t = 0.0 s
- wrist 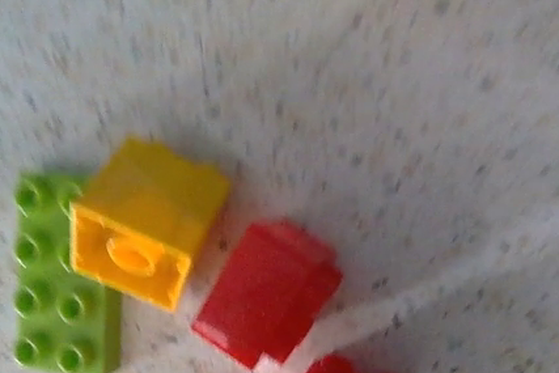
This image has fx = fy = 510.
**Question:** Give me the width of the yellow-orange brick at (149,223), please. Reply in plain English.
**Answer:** The yellow-orange brick at (149,223) has a width of 32 mm.

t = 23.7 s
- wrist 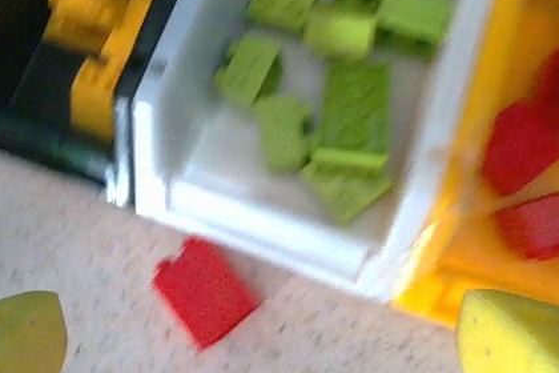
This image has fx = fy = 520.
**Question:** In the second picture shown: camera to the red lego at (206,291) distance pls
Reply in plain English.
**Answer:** The distance between the lens and the red lego at (206,291) is 230 mm.

